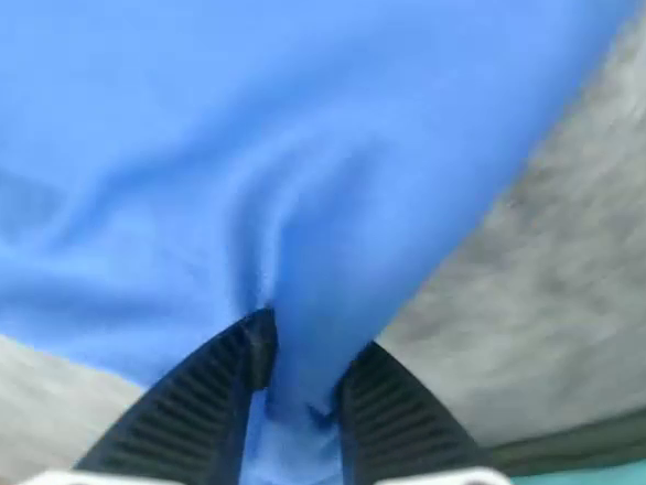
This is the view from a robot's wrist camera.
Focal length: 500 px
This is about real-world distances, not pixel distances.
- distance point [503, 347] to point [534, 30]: 4.1 inches
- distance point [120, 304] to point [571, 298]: 5.8 inches
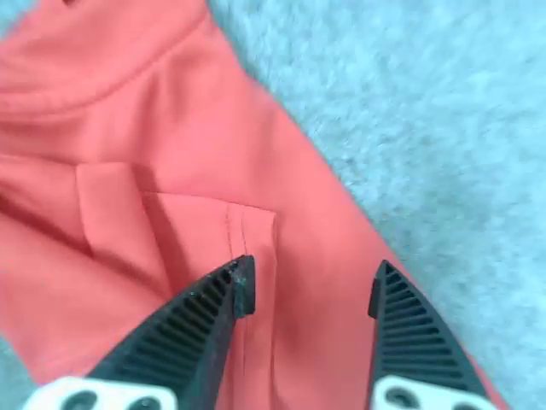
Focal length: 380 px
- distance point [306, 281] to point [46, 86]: 4.9 inches
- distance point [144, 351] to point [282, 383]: 3.8 inches
